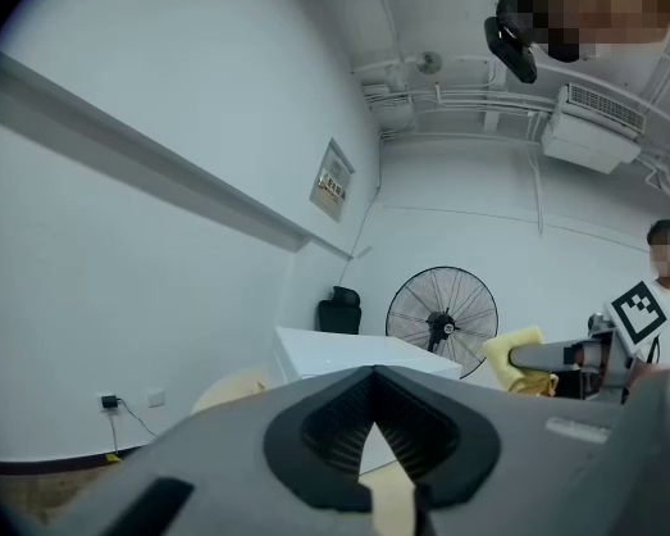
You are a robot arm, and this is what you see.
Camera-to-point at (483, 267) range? about 1.43 m
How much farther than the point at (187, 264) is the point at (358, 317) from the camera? about 0.97 m
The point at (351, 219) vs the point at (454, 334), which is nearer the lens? the point at (454, 334)
